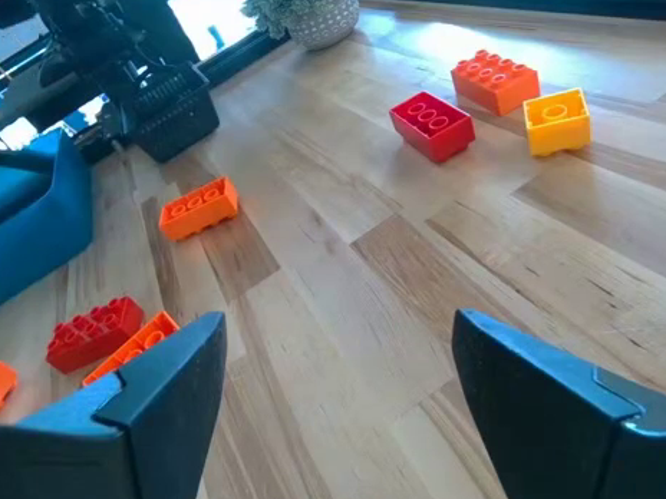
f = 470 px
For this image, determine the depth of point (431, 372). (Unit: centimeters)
About 21.8 centimeters
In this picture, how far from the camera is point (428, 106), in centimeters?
About 34.4 centimeters
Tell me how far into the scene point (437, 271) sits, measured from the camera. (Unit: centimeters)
About 26.0 centimeters
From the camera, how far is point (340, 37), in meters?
About 0.573 meters
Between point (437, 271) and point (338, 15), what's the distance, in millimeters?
About 412 millimeters
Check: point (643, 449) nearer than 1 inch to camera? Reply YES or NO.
NO
